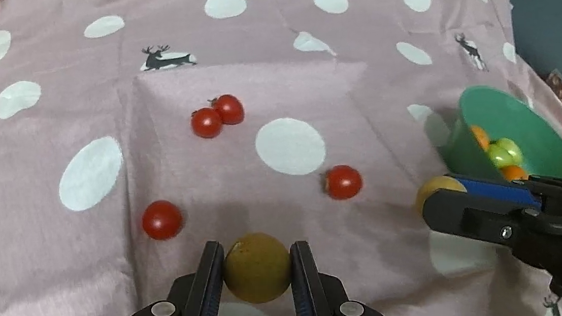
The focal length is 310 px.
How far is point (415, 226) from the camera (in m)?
0.24
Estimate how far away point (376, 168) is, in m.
0.28
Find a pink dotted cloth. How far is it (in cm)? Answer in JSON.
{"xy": [108, 107], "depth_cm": 27.9}
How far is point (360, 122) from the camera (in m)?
0.31
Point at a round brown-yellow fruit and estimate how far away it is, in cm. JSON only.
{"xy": [258, 268], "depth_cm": 10.6}
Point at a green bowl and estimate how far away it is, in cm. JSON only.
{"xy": [508, 121], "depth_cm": 29.8}
